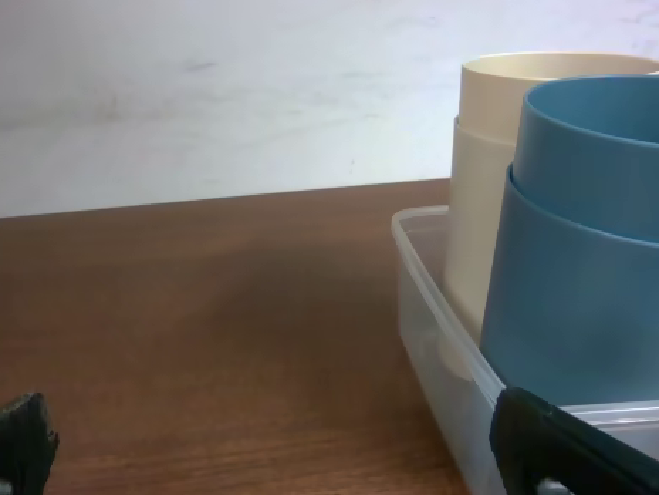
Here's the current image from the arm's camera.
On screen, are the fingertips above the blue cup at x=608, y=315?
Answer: no
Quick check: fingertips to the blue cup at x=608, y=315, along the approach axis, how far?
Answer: 6.3 centimetres
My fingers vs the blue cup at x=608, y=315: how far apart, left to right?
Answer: right: 11.6 centimetres
